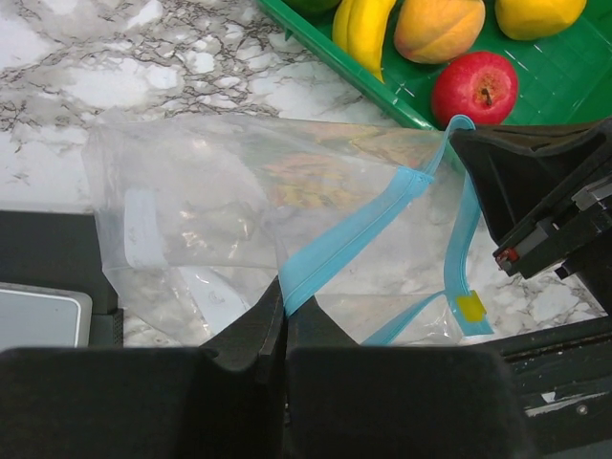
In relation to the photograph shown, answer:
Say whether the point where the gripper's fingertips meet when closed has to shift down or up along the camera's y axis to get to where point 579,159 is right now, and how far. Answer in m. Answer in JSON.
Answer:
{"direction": "up", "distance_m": 0.051}

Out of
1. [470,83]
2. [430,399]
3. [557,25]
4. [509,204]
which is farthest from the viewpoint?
[557,25]

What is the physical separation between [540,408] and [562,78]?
1.259 ft

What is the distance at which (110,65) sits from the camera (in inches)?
14.92

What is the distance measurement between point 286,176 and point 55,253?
241mm

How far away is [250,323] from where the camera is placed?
9.3cm

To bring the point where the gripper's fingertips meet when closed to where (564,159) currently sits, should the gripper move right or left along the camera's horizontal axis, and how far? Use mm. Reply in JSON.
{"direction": "right", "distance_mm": 119}

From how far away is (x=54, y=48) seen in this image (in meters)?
0.374

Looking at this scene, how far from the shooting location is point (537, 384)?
444mm

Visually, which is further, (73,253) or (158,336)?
(158,336)

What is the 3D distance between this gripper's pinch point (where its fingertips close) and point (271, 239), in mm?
244

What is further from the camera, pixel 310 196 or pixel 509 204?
pixel 310 196

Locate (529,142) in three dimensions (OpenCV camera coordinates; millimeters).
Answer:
(111, -46, 187)

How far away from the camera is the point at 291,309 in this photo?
0.105 m

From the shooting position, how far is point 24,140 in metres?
0.379

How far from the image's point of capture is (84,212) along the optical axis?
1.277 ft

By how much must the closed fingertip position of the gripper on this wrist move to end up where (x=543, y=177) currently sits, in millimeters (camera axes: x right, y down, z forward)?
(124, -47, 36)

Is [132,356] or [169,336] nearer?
[132,356]

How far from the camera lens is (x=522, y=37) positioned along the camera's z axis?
38.5cm

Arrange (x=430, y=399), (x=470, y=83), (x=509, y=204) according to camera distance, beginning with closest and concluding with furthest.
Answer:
1. (x=430, y=399)
2. (x=509, y=204)
3. (x=470, y=83)

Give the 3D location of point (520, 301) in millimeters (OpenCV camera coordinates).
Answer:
(247, 79, 434)

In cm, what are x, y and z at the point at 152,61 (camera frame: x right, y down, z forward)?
(-16.1, -17.7, 38.2)

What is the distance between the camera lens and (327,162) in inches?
14.77

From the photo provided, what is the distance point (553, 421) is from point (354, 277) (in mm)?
304

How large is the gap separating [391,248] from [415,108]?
0.153 meters

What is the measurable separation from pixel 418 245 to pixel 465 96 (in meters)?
0.158

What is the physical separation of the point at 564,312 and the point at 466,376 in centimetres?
50.6
